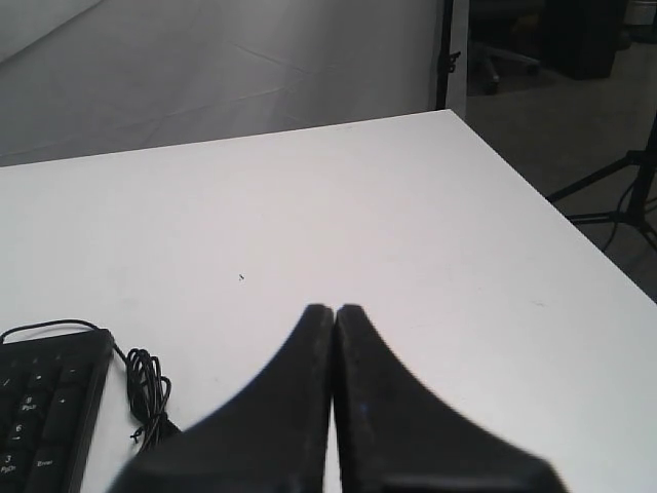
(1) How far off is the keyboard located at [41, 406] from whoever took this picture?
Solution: Depth: 315 millimeters.
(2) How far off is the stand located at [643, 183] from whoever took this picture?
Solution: Depth: 1240 millimeters.
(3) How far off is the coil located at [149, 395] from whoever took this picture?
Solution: Depth: 336 millimeters.
